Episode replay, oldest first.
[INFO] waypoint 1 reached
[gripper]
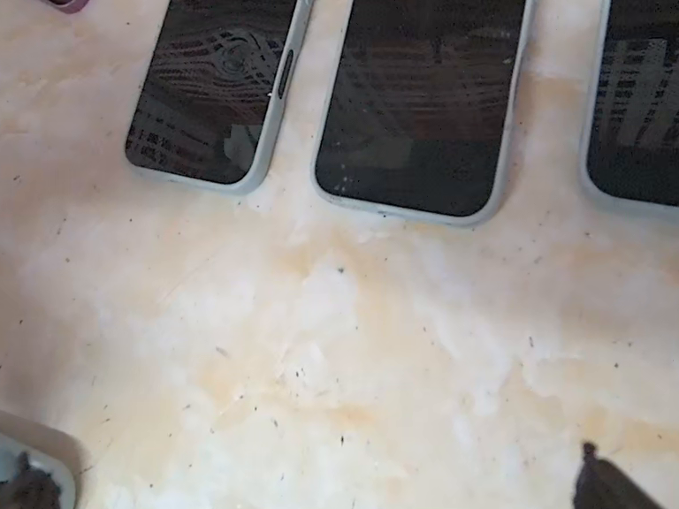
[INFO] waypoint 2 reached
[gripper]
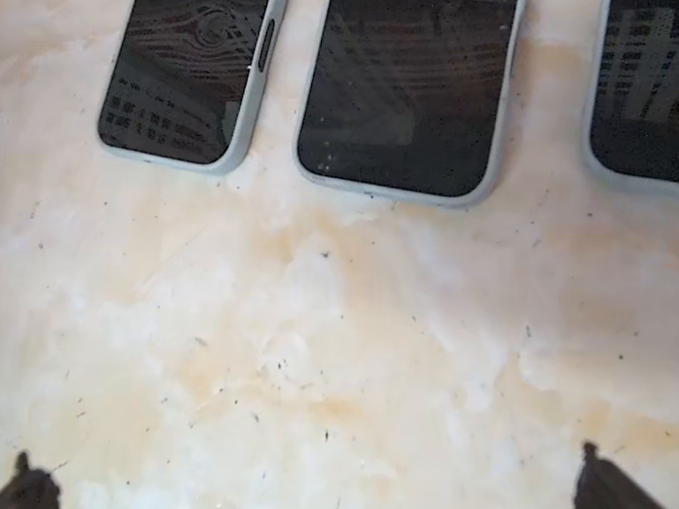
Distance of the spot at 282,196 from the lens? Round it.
9 in
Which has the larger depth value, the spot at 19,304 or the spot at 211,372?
the spot at 19,304
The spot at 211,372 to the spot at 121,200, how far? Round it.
3 in
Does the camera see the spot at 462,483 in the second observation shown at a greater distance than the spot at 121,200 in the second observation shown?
no
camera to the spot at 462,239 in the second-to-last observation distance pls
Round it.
9 in
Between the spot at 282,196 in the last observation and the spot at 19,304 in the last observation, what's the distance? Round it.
5 in
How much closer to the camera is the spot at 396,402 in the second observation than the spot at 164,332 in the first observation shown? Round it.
2 in
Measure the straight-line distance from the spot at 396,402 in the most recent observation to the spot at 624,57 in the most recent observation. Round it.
5 in
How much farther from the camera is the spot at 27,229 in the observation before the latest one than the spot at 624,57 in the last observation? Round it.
4 in
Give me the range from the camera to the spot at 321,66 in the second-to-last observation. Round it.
10 in
